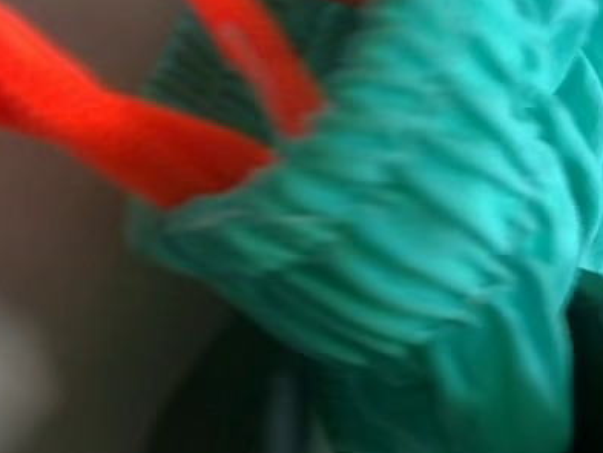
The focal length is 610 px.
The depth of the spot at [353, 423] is 70 mm.
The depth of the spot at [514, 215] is 60 mm.
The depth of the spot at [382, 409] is 66 mm.
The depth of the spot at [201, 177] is 62 mm.
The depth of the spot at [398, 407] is 65 mm.
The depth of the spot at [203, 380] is 62 mm.
